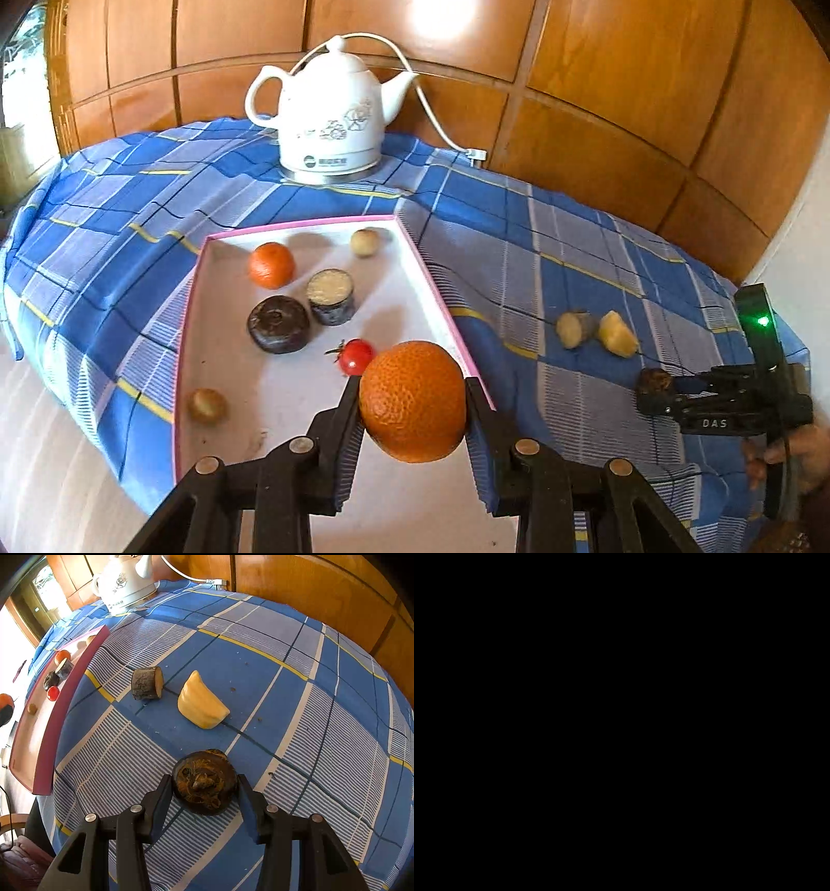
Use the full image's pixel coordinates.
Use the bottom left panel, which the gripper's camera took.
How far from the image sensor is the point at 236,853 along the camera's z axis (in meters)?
0.099

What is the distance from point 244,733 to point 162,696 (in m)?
0.090

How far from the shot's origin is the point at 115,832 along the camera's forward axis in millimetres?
61

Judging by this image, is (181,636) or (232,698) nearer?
(232,698)

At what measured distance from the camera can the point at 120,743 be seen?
0.142m

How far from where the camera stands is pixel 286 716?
0.140 metres

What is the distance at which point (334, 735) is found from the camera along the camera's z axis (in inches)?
5.00

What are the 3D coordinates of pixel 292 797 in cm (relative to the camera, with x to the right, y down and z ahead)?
(7.5, 5.2, 11.2)

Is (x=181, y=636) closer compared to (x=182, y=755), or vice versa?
(x=182, y=755)

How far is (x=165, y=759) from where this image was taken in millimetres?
134

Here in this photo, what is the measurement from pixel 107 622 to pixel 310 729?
0.456 m

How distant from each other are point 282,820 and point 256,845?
58 millimetres

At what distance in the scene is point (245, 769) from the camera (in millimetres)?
126

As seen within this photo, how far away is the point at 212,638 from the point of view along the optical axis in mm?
189

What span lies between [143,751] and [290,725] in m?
0.140

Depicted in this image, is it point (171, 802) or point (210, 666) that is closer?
point (171, 802)

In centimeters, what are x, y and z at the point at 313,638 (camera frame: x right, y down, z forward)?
(18.3, -16.4, 18.1)
